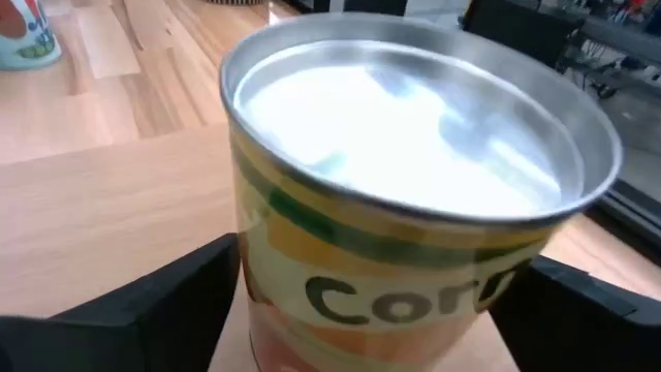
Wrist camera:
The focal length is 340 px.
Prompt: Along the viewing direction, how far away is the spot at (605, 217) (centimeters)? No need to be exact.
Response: The camera sees the spot at (605, 217) at a depth of 26 cm.

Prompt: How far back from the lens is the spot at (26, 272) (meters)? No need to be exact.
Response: In camera coordinates, the spot at (26, 272) has a depth of 0.13 m.

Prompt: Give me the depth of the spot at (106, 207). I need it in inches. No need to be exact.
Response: The spot at (106, 207) appears at a camera distance of 6 in.

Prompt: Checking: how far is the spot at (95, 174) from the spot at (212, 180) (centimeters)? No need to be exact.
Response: A string stretched from the spot at (95, 174) to the spot at (212, 180) would measure 6 cm.

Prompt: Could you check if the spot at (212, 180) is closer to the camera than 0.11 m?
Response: no

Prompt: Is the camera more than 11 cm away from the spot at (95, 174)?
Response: yes

